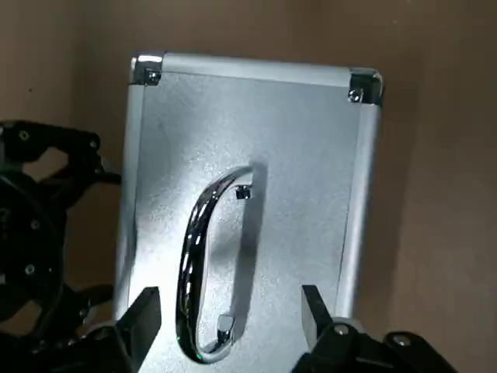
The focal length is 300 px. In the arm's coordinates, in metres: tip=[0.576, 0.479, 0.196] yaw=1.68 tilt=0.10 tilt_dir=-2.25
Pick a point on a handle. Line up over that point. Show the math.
Handle: pixel (203, 256)
Where the gripper would land: (241, 269)
Gap right in the image ≈ -0.017 m
Gap up in the image ≈ 0.017 m
Image right, in the arm's axes = (cos(yaw), sin(yaw)) = (cos(1.68), sin(1.68)) = (-0.109, 0.994)
Image up, in the arm's axes = (-sin(yaw), cos(yaw)) = (-0.994, -0.109)
Move = gap right × image right + gap up × image up = -0.017 × (-0.109, 0.994) + 0.017 × (-0.994, -0.109) = (-0.015, -0.019) m
Goal = tip + move = (0.576, 0.479) + (-0.015, -0.019) = (0.561, 0.460) m
Length of the move = √((-0.015)² + (-0.019)²) = 0.024 m
Lined up already (within 0.02 m)? 0.024 ≥ 0.02, so no
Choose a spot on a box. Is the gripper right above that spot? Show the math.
Box: pixel (248, 155)
Where the gripper would land: (241, 269)
Gap right in the image ≈ 0.006 m
Gap up in the image ≈ 0.074 m
Image right, in the arm's axes = (cos(yaw), sin(yaw)) = (cos(1.68), sin(1.68)) = (-0.109, 0.994)
Image up, in the arm's axes = (-sin(yaw), cos(yaw)) = (-0.994, -0.109)
Move = gap right × image right + gap up × image up = 0.006 × (-0.109, 0.994) + 0.074 × (-0.994, -0.109) = (-0.074, -0.002) m
Goal = tip + move = (0.576, 0.479) + (-0.074, -0.002) = (0.502, 0.477) m
Length of the move = √((-0.074)² + (-0.002)²) = 0.074 m
Lined up (within 0.02 m)? 0.074 ≥ 0.02, so no
